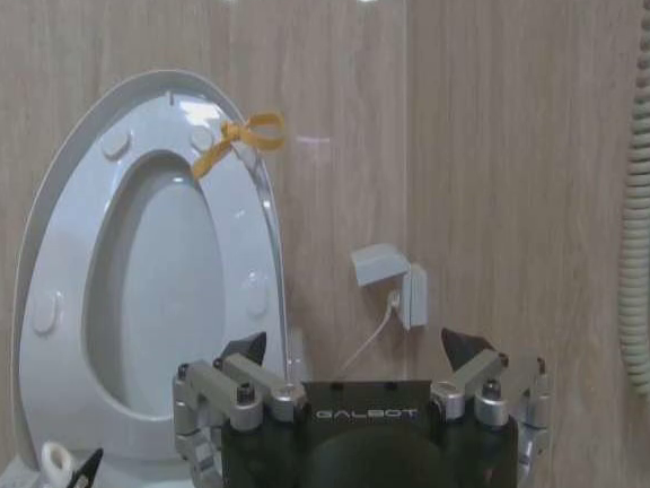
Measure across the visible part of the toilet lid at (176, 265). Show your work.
Real size ≈ 37.7 cm
Edge pixels: (19, 265), (280, 265)
Apparent size = 280 - 19 = 261 px
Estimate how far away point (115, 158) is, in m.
0.56
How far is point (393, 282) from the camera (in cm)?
84.7
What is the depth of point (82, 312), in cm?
52.1
